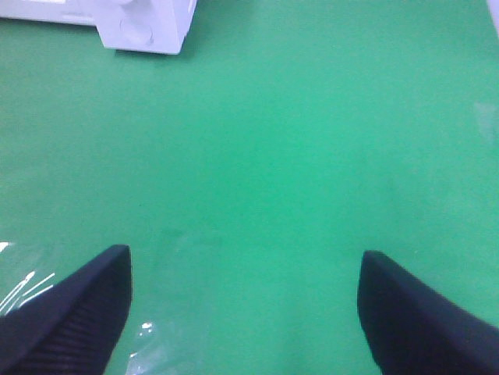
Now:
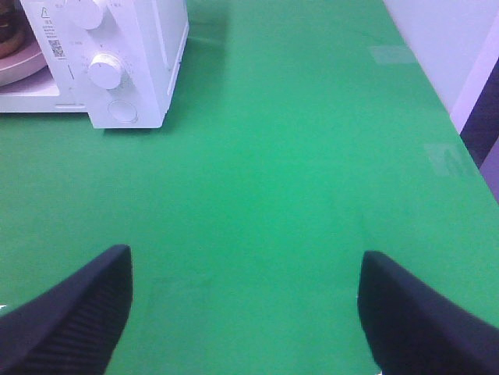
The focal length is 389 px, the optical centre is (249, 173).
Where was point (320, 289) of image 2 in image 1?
[336, 260]
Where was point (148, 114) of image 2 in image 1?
[165, 36]
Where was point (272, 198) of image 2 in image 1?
[295, 151]
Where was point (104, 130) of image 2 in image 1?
[116, 51]
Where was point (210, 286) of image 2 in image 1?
[221, 243]
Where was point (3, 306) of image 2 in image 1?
[7, 241]
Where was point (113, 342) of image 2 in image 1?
on the gripper
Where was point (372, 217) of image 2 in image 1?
[402, 185]
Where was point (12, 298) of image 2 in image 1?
[13, 235]
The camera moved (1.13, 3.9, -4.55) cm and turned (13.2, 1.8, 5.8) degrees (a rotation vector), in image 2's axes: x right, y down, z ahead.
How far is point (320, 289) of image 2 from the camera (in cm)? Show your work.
Same point in image 1: (336, 260)
Lens distortion: small
With the camera's turn undone = (336, 260) rotated by (-13.2, -1.8, -5.8) degrees = (343, 350)
Disparity in y = 350 - 289 = 61 px
Pixels from centre = 350 - 173 = 177 px
Depth = (focal length * move down - pixels from centre * move ahead) / disparity = (389 * 3.9 - 177 * (-4.55)) / 61 = (1517.1 - (-805.35)) / 61 = 2322.45 / 61 = 38.1 cm
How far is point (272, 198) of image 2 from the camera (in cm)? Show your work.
Same point in image 1: (295, 151)
Lens distortion: small
With the camera's turn undone = (295, 151) rotated by (-13.2, -1.8, -5.8) degrees = (285, 237)
Disparity in y = 237 - 198 = 39 px
Pixels from centre = 237 - 173 = 64 px
Depth = (focal length * move down - pixels from centre * move ahead) / disparity = (389 * 3.9 - 64 * (-4.55)) / 39 = (1517.1 - (-291.2)) / 39 = 1808.3 / 39 = 46.4 cm
